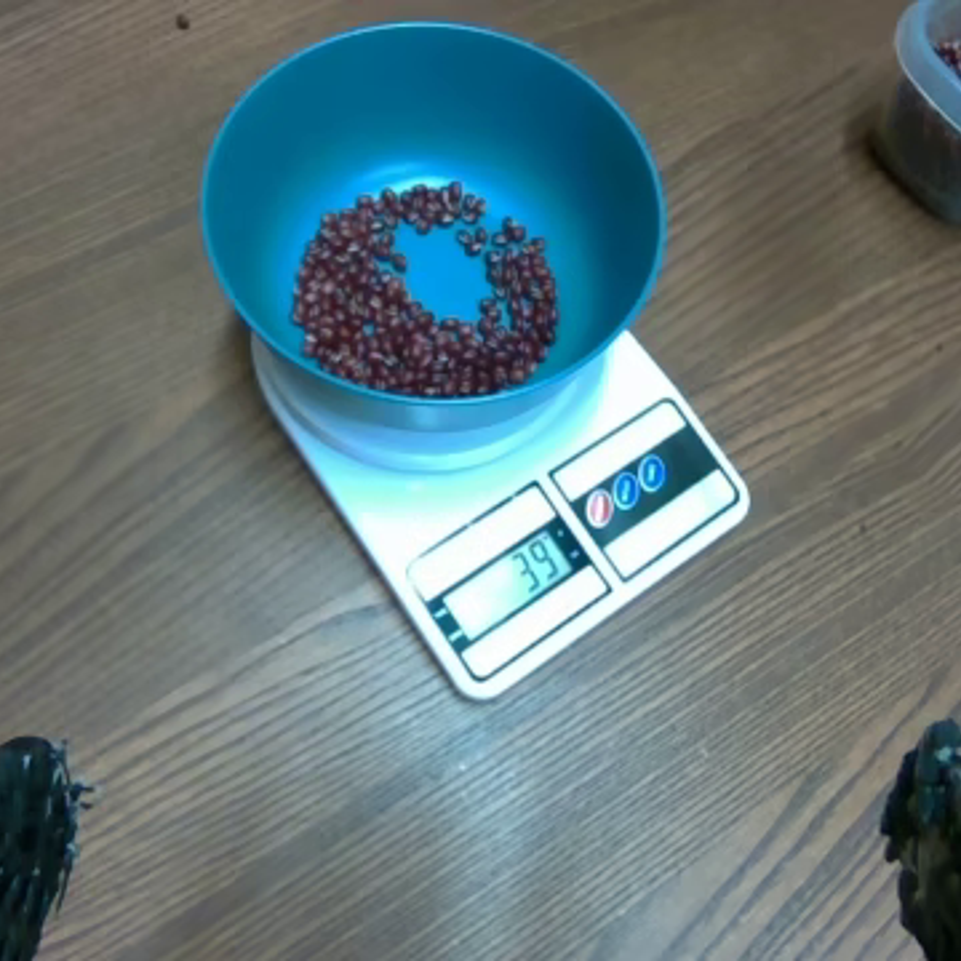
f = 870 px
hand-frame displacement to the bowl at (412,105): 0.035 m left, 0.054 m up, 0.323 m forward
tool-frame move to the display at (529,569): 0.014 m right, 0.114 m down, 0.230 m forward
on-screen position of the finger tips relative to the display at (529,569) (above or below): below
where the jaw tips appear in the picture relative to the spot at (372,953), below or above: above
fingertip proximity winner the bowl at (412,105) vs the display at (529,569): the display
